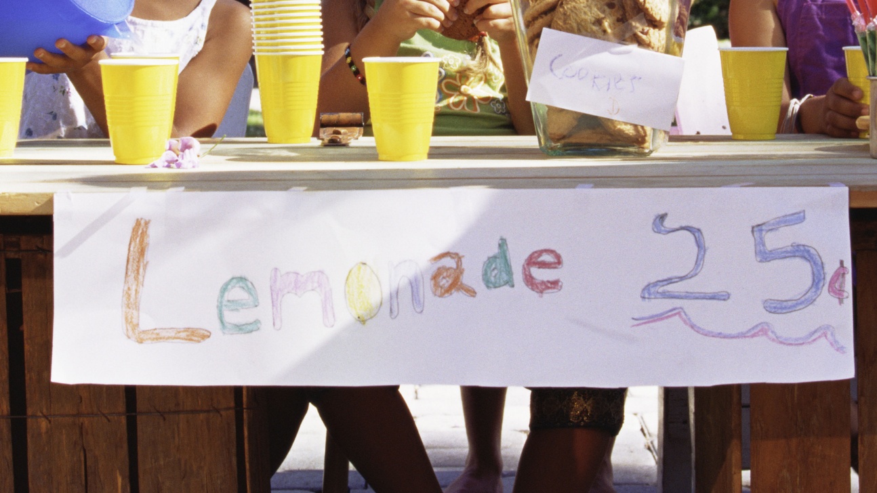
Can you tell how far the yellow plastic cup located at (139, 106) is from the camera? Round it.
About 5 feet from the camera.
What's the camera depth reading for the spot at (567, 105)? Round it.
Approximately 5 feet.
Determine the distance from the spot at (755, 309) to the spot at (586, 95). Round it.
That's roughly 1 foot.
